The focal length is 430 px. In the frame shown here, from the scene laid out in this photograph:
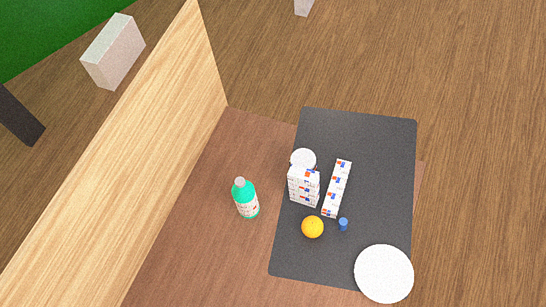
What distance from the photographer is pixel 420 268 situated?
214.5cm

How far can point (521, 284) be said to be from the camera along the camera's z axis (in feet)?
6.783

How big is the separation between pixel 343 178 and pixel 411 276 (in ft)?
1.173

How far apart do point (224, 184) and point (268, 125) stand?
0.272 metres

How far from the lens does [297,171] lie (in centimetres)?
126.1

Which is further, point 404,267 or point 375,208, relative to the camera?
point 375,208

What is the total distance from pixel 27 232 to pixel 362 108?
79.99 inches

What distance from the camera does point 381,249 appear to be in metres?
1.302

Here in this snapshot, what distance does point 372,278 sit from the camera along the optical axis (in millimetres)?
1274

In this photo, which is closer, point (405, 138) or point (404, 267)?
point (404, 267)

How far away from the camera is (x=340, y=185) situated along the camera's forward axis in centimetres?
138.9

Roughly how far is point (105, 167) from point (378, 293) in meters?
0.818

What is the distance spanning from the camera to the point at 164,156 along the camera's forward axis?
4.250 feet

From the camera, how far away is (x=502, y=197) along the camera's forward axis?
228.6 centimetres

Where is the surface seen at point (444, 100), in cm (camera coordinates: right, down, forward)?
(104.2, -32.1, 261.6)

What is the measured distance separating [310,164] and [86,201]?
0.629m

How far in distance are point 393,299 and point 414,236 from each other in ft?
3.508

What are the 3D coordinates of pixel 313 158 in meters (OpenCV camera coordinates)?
(0.125, 0.016, 1.328)

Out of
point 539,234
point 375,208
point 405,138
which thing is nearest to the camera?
point 375,208

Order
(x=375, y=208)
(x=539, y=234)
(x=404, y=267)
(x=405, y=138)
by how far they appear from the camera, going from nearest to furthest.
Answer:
(x=404, y=267) → (x=375, y=208) → (x=405, y=138) → (x=539, y=234)

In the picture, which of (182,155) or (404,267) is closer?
(404,267)

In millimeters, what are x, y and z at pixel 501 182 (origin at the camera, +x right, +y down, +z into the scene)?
(1235, 157, 2328)

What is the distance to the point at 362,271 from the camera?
128.1 cm
